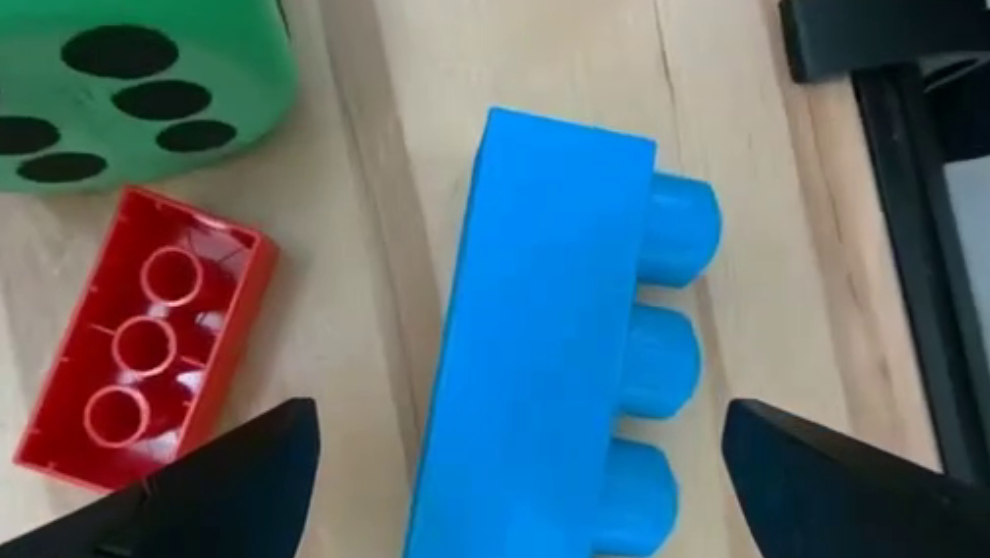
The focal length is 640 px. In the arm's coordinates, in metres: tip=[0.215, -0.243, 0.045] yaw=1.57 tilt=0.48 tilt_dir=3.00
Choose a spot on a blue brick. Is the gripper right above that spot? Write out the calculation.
Blue brick: at (539, 386)
Where the gripper would land: (510, 426)
Gap right in the image ≈ 0.007 m
Gap up in the image ≈ 0.008 m
Image right, in the arm's axes = (cos(yaw), sin(yaw)) = (cos(1.57), sin(1.57)) = (0.001, 1.000)
Image up, in the arm's axes = (-sin(yaw), cos(yaw)) = (-1.000, 0.001)
Move = gap right · image right + gap up · image up = 0.007 · (0.001, 1.000) + 0.008 · (-1.000, 0.001) = (-0.008, 0.007) m
Goal = tip + move = (0.215, -0.243) + (-0.008, 0.007) = (0.207, -0.236) m
Distance to move = √((-0.008)² + 0.007²) = 0.011 m
Lined up (within 0.02 m)? 0.011 < 0.02, so yes
